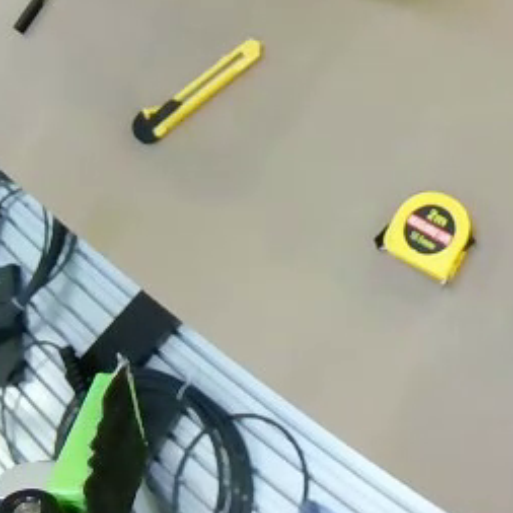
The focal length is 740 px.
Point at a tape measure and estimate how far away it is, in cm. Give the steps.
Location: (426, 234)
Edge pixels: (398, 212), (465, 251)
Size in the image = √((465 - 398)² + (251 - 212)²) = 78 px
Real size ≈ 5.9 cm
Depth = focal length × real size / size in the image = 740 × 5.9 / 78 = 56.0 cm
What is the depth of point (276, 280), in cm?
58.6
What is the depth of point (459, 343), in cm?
51.9
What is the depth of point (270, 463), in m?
0.68
